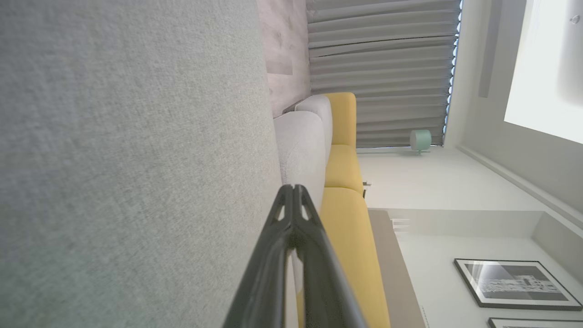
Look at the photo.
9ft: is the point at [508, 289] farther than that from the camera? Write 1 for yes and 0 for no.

0

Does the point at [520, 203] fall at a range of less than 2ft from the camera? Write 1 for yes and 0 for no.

0

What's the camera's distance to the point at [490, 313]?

4.2ft.

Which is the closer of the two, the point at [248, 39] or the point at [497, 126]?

The point at [248, 39].

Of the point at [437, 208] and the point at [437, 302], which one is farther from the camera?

The point at [437, 208].

